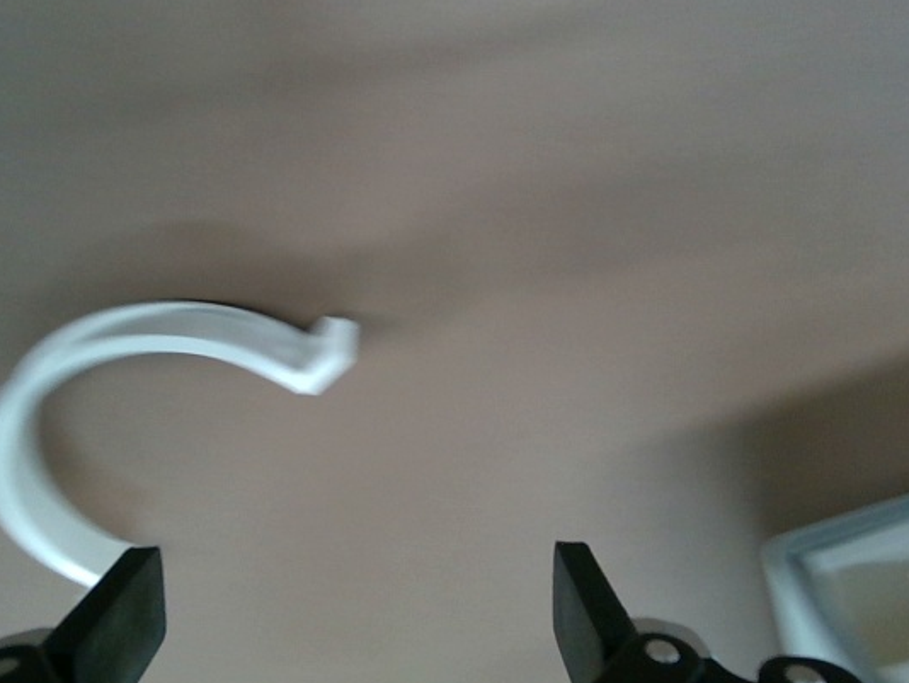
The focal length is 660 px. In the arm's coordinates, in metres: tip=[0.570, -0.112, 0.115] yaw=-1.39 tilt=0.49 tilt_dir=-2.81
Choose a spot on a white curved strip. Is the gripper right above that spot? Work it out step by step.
White curved strip: at (302, 360)
Spot straight below the gripper: (352, 299)
Gap right in the image ~ -0.021 m
Gap up in the image ~ -0.017 m
Image right, in the arm's axes = (cos(yaw), sin(yaw)) = (cos(-1.39), sin(-1.39)) = (0.180, -0.984)
Image up, in the arm's axes = (-sin(yaw), cos(yaw)) = (0.984, 0.180)
Move = gap right * image right + gap up * image up = -0.021 * (0.180, -0.984) + (-0.017) * (0.984, 0.180) = (-0.021, 0.018) m
Goal = tip + move = (0.570, -0.112) + (-0.021, 0.018) = (0.549, -0.094) m
Distance to move = sqrt((-0.021)**2 + 0.018**2) = 0.028 m
Lined up (within 0.02 m)? 0.028 >= 0.02, so no
